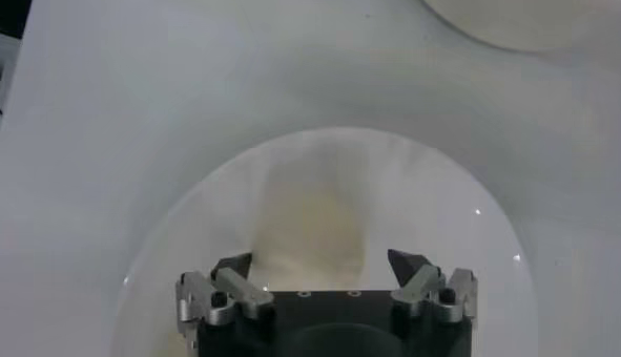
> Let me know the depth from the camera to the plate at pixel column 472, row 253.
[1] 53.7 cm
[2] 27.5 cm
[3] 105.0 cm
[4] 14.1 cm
[2] 27.5 cm
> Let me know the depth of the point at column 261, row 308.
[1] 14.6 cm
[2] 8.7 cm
[1] 14.6 cm
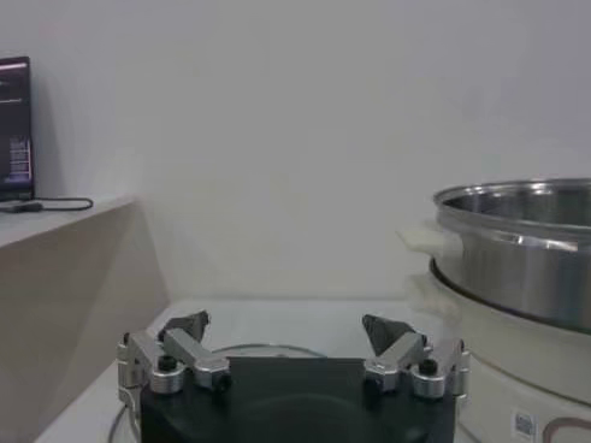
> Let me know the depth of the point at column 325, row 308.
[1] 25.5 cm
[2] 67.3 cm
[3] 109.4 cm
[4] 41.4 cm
[2] 67.3 cm
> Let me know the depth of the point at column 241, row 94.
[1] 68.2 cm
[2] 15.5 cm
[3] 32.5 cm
[1] 68.2 cm
